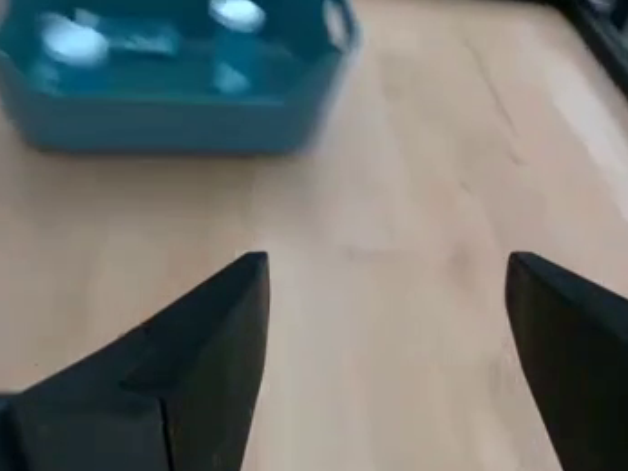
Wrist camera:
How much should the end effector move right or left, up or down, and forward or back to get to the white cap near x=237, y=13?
6.6cm left / 2.2cm up / 26.7cm forward.
